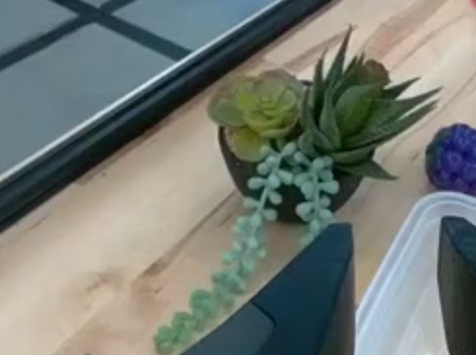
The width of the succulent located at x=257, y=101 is 6 cm.
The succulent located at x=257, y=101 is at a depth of 39 cm.
